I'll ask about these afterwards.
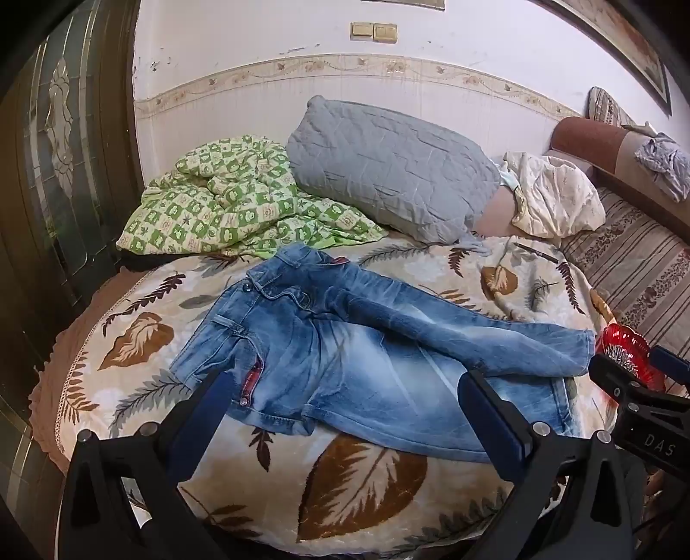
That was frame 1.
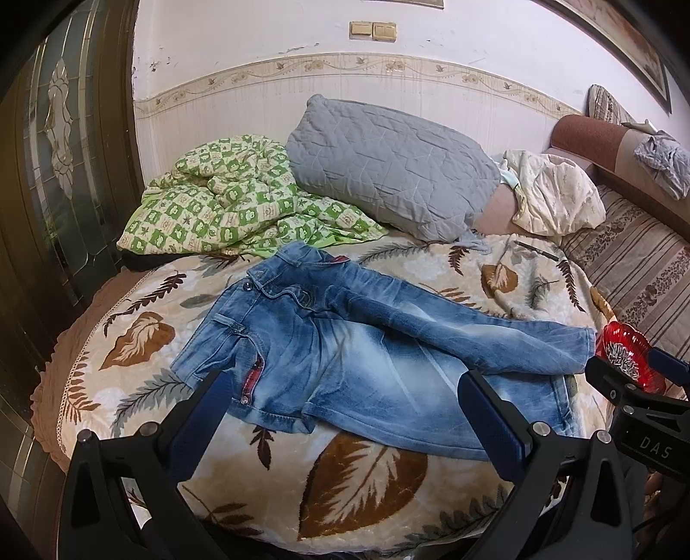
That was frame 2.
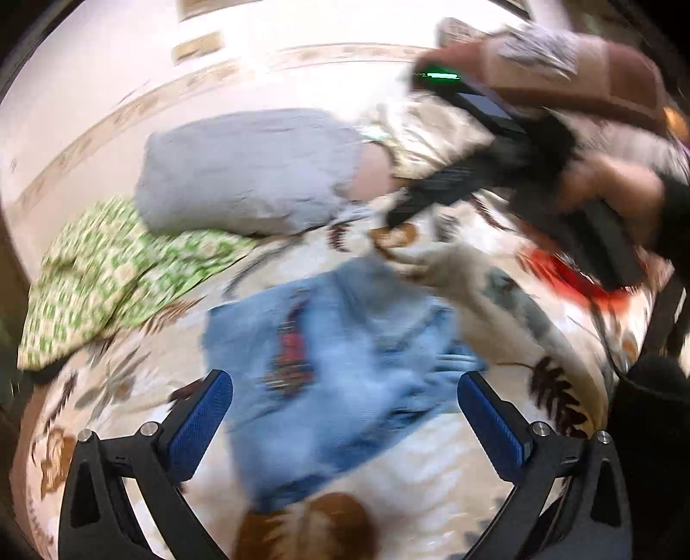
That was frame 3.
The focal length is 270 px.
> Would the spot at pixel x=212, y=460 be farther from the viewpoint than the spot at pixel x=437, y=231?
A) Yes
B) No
B) No
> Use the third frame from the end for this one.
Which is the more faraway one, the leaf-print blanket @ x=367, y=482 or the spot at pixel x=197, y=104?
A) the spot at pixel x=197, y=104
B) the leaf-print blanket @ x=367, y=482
A) the spot at pixel x=197, y=104
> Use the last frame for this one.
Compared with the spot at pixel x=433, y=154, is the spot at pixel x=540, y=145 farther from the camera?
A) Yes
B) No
B) No
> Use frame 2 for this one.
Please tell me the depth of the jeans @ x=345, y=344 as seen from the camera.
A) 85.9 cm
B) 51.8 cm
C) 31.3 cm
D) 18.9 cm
C) 31.3 cm
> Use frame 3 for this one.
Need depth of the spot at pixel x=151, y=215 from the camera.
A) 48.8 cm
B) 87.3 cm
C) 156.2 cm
A) 48.8 cm
